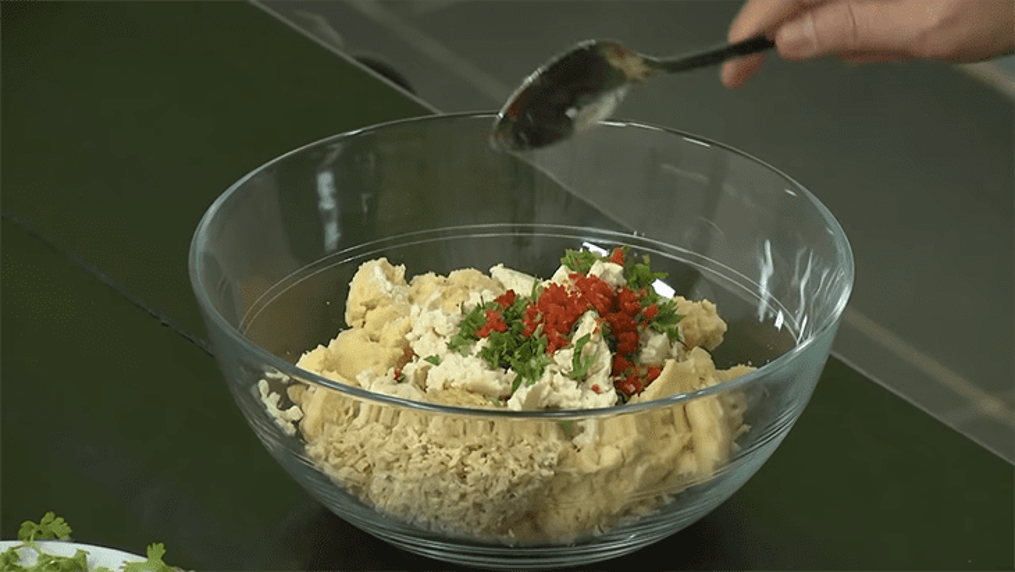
depth of the spoon handle (centimetres) ... 67
